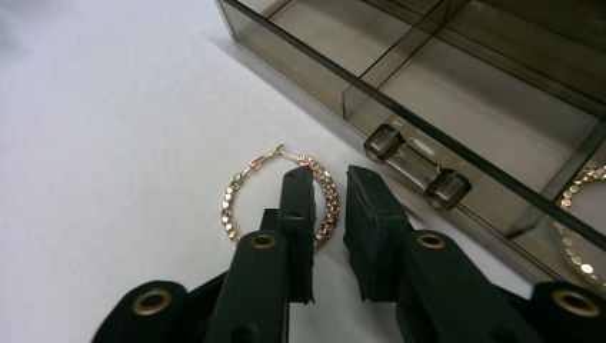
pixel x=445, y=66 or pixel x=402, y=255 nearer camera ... pixel x=402, y=255
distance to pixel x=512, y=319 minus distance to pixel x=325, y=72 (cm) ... -6.4
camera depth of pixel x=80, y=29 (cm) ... 18.3
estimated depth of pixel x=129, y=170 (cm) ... 13.3
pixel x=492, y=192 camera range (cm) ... 8.7
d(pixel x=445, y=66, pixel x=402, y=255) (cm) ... 9.8
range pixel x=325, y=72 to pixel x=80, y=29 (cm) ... 16.6
